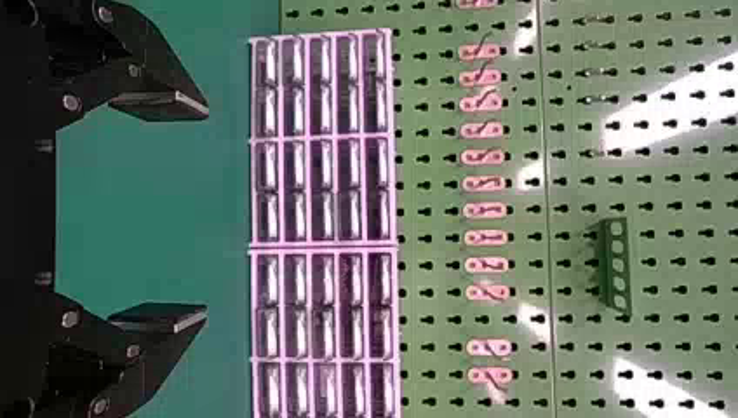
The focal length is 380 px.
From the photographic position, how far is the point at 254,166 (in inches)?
22.52

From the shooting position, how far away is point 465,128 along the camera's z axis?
70.2 centimetres

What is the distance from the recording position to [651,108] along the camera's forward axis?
67.6 centimetres

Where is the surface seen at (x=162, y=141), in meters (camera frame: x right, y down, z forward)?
(-0.210, -0.071, 0.376)

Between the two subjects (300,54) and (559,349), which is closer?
(300,54)

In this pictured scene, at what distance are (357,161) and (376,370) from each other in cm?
30.8

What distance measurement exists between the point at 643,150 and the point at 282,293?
686 mm

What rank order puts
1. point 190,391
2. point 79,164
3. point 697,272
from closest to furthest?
point 79,164 < point 190,391 < point 697,272

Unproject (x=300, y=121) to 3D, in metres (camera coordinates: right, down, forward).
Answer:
(-0.107, -0.138, 0.568)

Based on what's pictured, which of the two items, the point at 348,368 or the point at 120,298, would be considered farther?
the point at 348,368

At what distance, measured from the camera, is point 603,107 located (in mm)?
683

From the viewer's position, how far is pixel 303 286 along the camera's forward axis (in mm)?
554

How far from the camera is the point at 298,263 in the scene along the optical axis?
21.98 inches

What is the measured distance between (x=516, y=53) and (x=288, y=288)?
1.929 feet

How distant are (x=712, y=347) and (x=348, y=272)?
0.673m

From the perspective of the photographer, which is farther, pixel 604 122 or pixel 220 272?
pixel 604 122

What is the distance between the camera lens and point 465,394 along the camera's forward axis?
2.229ft

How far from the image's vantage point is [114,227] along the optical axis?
0.309 m

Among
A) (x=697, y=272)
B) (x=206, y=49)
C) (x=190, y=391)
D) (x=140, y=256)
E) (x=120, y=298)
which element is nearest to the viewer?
(x=120, y=298)

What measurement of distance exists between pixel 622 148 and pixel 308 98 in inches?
22.20

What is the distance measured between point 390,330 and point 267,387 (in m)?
0.205

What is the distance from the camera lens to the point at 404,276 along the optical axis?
0.697 metres

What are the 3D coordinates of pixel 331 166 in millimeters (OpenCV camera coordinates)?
(-58, -69, 560)
